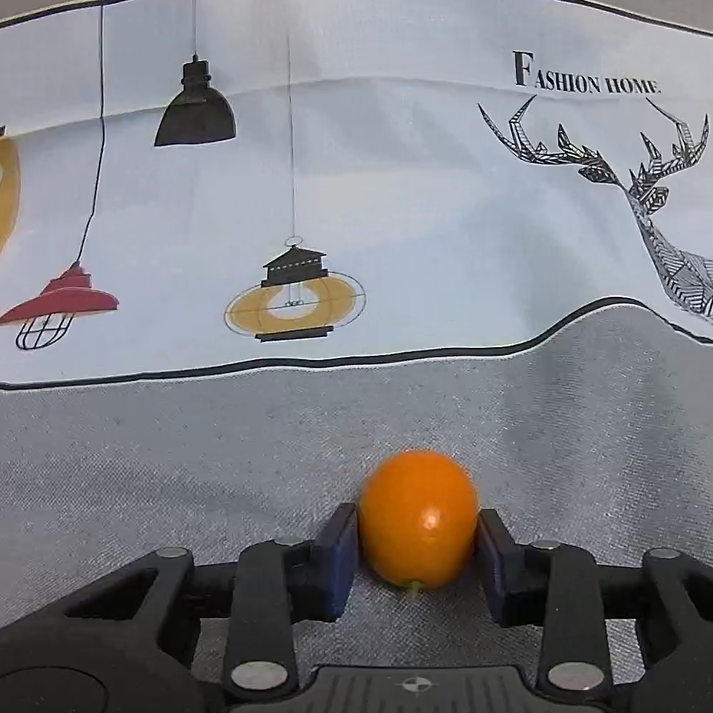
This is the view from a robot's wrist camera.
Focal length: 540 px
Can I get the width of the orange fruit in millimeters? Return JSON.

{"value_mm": 29}

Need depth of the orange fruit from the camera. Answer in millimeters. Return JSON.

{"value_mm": 129}

